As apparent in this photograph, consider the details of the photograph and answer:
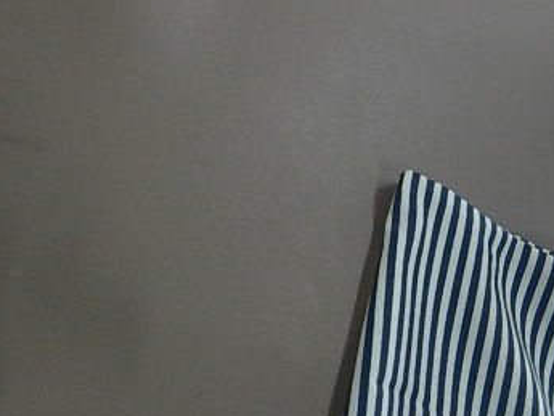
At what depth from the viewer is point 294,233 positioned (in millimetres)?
279

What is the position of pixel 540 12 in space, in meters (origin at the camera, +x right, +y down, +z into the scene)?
(0.136, -0.101, 0.389)

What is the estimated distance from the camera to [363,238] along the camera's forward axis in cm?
29.3

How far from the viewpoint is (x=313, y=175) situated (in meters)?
0.29

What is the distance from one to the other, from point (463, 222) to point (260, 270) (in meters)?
0.10

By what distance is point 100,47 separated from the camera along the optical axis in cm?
26.4

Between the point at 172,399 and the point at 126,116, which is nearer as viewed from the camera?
the point at 172,399

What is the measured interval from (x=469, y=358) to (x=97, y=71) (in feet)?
0.58

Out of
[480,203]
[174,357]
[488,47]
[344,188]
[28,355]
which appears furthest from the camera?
[488,47]

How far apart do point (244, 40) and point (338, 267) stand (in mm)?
96

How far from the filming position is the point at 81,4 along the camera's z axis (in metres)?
0.27

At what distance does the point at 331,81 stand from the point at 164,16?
0.07 metres

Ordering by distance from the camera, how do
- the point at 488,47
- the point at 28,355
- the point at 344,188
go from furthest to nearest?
the point at 488,47 → the point at 344,188 → the point at 28,355

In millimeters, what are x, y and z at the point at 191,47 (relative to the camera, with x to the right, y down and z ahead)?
(-33, -61, 282)

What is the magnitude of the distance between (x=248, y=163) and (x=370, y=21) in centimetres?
9.9

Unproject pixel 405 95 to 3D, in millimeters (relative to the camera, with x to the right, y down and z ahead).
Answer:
(56, -49, 327)

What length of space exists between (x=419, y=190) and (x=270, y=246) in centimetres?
7.6

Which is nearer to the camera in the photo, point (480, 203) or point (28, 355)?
point (28, 355)

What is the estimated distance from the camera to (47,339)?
22.5cm

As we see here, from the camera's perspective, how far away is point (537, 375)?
0.31m

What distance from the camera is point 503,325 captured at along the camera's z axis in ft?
1.01

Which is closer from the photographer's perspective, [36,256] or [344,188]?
[36,256]

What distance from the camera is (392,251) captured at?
0.30 m
